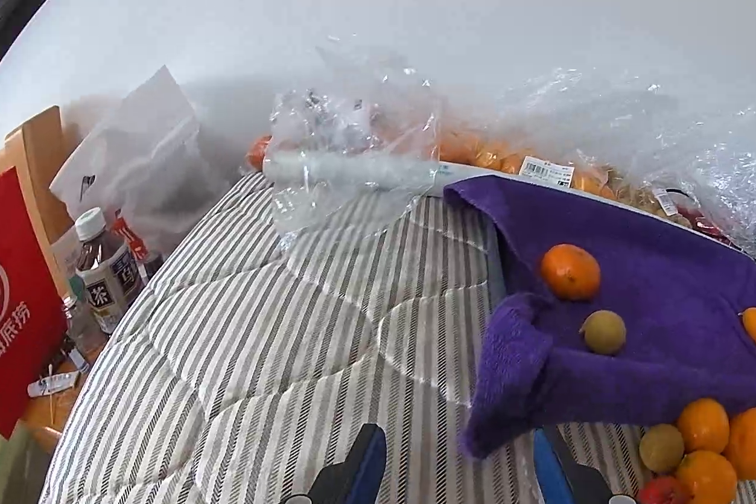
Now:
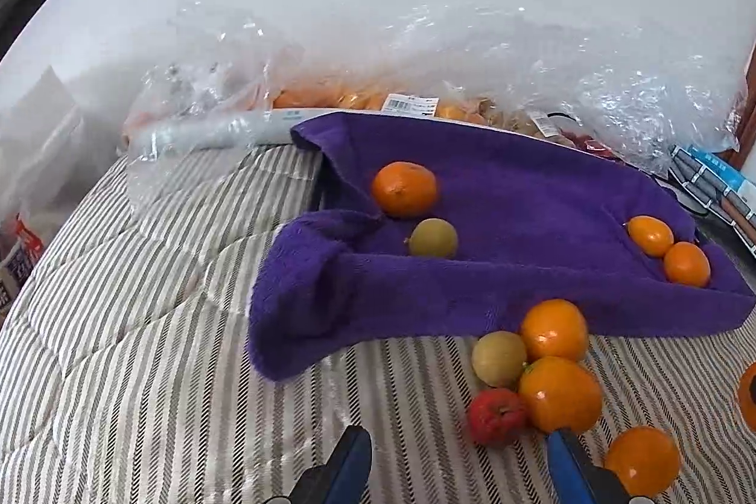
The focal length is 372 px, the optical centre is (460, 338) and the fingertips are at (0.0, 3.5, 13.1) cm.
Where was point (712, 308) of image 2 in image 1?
out of view
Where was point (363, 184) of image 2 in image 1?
[531, 261]
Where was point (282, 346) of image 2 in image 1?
[494, 431]
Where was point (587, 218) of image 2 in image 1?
[708, 307]
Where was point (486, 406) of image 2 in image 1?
[658, 492]
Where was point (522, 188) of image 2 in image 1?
[655, 273]
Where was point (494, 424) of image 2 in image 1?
out of view
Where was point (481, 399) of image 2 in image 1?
[652, 485]
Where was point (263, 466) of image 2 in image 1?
out of view
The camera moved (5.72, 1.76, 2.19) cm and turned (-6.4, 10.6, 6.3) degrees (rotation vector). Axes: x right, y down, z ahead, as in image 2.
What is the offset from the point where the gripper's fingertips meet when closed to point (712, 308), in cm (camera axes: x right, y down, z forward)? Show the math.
Match in image 1: out of view, so can't triangulate
Depth by eye ≈ 21.3 cm
Right of the camera ≈ 17.4 cm
Down from the camera ≈ -2.1 cm
Offset = (right, down, depth) - fingertips = (17.4, -2.1, 21.3) - (0.0, 3.5, 13.1) = (17.4, -5.6, 8.2) cm
Between the fingers? no
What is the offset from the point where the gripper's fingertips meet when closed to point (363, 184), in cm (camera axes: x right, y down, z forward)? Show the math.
Match in image 1: (531, 261)
Lens distortion: too large to triangulate
Depth by eye ≈ 21.0 cm
Right of the camera ≈ -6.0 cm
Down from the camera ≈ -9.5 cm
Offset = (right, down, depth) - fingertips = (-6.0, -9.5, 21.0) - (0.0, 3.5, 13.1) = (-6.0, -13.0, 7.9) cm
Between the fingers? no
